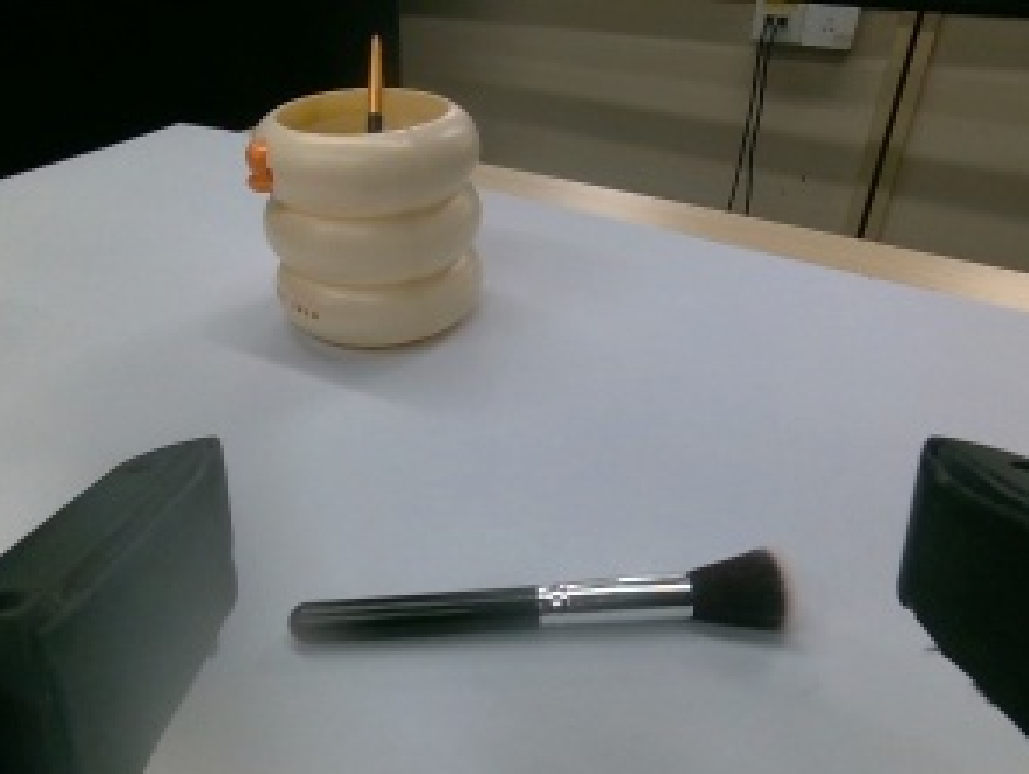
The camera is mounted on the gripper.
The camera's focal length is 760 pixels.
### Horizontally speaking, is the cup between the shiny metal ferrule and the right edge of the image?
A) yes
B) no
B)

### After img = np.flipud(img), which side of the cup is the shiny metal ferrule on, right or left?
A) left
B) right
B)

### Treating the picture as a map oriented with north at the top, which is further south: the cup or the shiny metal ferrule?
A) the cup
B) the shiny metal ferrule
B)

